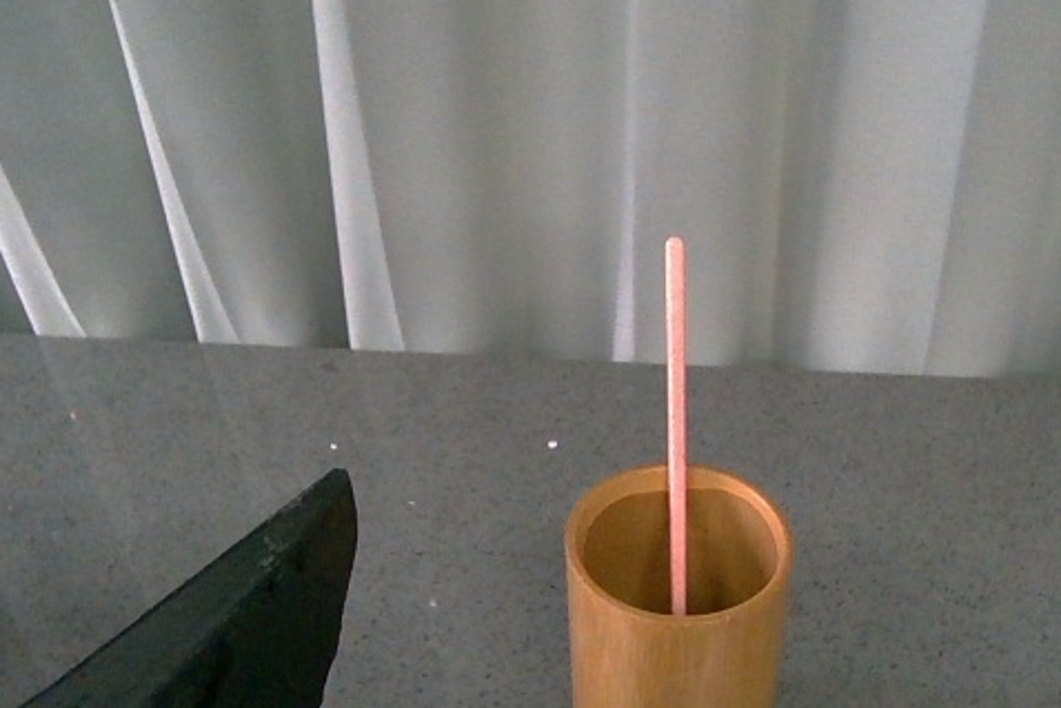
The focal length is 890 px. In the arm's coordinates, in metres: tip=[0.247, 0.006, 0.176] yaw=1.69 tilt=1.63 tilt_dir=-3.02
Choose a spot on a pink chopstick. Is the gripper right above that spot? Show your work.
Pink chopstick: pixel (675, 420)
Going straight down, the gripper lands: below the image
Offset right in the image ≈ 0.007 m
Offset up in the image ≈ 0.206 m
Image right, in the arm's axes = (cos(yaw), sin(yaw)) = (cos(1.69), sin(1.69)) = (-0.119, 0.993)
Image up, in the arm's axes = (-sin(yaw), cos(yaw)) = (-0.993, -0.119)
Move = offset right × image right + offset up × image up = 0.007 × (-0.119, 0.993) + 0.206 × (-0.993, -0.119) = (-0.205, -0.018) m
Target = tip + move = (0.247, 0.006) + (-0.205, -0.018) = (0.042, -0.012) m
Distance to move = √((-0.205)² + (-0.018)²) = 0.206 m
Lined up (within 0.02 m)? 0.206 ≥ 0.02, so no
